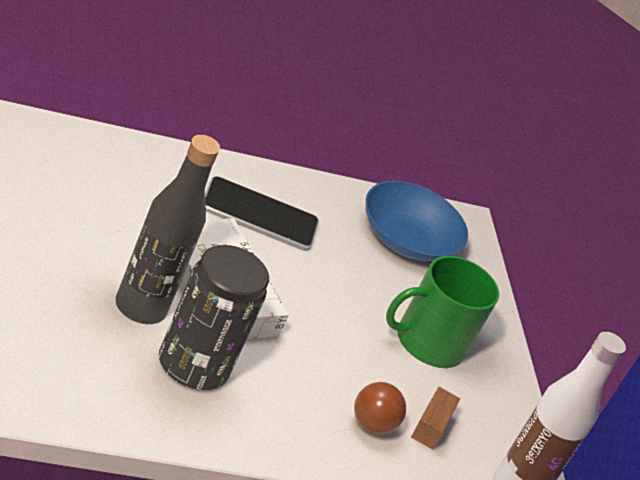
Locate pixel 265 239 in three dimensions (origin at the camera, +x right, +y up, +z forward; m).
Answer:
(-0.065, 0.001, 2.005)

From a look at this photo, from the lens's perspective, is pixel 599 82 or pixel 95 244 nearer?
pixel 95 244

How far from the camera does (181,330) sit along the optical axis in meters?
1.732

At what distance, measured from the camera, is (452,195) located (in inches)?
135.97

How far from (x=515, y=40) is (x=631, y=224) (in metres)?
0.654

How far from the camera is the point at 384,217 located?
2115 mm

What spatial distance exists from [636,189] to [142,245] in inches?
84.94

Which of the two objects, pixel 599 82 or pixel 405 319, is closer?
pixel 405 319

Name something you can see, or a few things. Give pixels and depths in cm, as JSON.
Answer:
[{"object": "bottle", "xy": [562, 417], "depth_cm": 172.8}, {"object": "block", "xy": [435, 418], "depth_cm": 182.7}]

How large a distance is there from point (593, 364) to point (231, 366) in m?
0.376

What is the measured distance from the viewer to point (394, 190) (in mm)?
2129

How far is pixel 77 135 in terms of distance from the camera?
6.649 feet

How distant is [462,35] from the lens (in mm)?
3972

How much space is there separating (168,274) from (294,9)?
2.089 metres

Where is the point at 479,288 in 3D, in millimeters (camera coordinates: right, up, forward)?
(186, -56, 1955)

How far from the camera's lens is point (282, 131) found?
340.9cm

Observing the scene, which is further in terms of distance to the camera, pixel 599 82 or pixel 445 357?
pixel 599 82

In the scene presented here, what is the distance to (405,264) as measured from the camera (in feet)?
6.779
